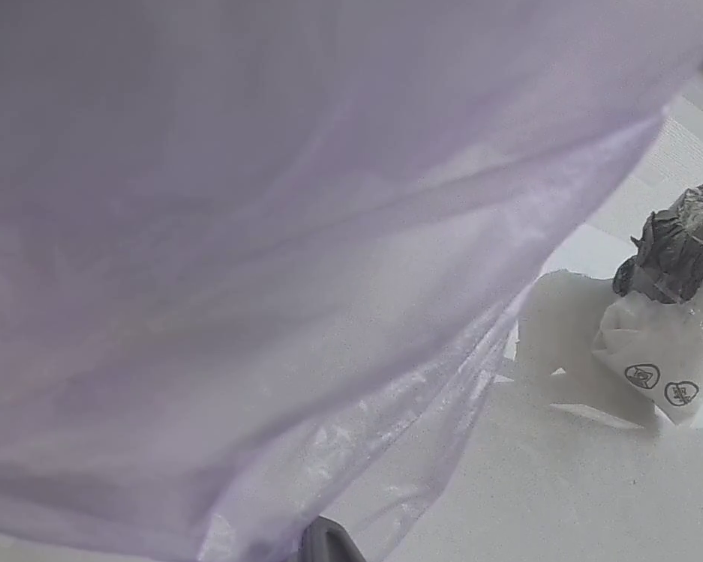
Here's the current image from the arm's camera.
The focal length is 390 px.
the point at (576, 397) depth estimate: 25 cm
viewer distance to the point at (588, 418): 25 cm
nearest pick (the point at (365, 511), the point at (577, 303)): the point at (365, 511)
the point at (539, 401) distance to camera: 25 cm
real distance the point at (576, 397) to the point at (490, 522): 11 cm
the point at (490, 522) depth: 21 cm
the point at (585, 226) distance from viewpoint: 29 cm
